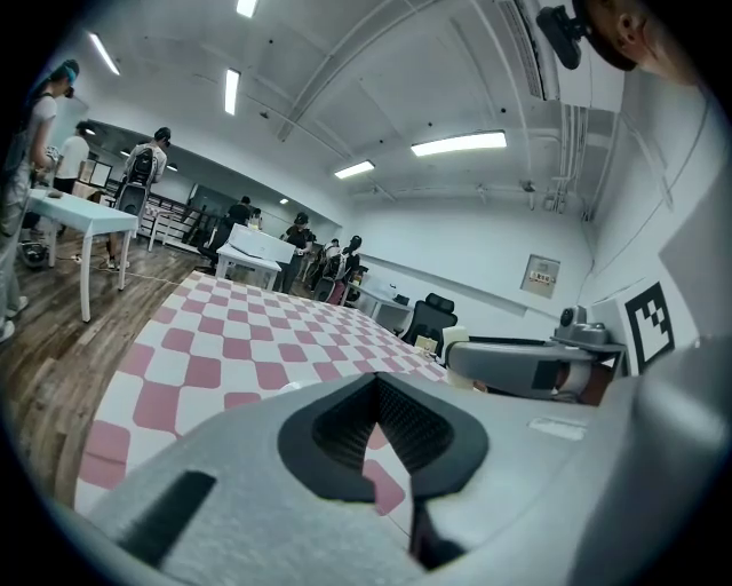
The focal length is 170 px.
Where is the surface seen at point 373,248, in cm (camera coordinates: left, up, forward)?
(-8.4, 102.7, 415.3)

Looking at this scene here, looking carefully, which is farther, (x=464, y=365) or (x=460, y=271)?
(x=460, y=271)

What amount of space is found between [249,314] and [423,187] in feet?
12.08

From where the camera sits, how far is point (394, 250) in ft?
12.18

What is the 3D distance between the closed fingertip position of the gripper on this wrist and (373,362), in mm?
493

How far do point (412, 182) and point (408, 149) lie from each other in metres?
0.88

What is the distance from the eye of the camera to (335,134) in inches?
111.18

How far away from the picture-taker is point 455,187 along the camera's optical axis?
2637 mm

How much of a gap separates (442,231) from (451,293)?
120.2 cm

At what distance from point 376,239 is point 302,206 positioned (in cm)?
250.1

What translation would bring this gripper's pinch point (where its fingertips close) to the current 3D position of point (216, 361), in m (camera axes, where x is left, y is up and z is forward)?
(0.314, -0.087, 0.155)

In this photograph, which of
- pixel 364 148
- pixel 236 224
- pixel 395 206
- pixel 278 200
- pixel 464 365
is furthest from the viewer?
pixel 278 200

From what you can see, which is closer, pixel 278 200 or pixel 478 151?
pixel 478 151

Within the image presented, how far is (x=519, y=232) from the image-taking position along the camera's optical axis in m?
2.14

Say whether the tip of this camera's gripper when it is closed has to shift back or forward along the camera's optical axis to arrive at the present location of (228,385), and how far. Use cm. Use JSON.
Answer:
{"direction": "forward", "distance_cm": 12.2}

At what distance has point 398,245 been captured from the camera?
3.66m

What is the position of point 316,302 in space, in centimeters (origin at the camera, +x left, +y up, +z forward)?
(31.3, -6.9, 97.9)

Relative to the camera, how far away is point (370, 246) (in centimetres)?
425.5

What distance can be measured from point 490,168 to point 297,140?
427.7 centimetres

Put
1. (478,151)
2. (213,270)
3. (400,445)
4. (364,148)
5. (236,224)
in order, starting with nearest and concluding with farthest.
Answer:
1. (400,445)
2. (236,224)
3. (478,151)
4. (213,270)
5. (364,148)

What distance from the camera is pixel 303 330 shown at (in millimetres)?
586

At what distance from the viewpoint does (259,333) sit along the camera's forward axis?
0.44 metres

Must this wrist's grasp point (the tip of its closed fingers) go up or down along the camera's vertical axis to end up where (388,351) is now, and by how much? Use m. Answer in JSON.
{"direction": "down", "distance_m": 0.203}

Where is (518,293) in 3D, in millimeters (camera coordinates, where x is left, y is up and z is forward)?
(-2131, -40, 2033)

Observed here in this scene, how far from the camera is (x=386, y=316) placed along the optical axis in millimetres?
3313

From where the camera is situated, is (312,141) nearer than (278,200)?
Yes

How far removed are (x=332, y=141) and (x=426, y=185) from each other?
230.4 centimetres
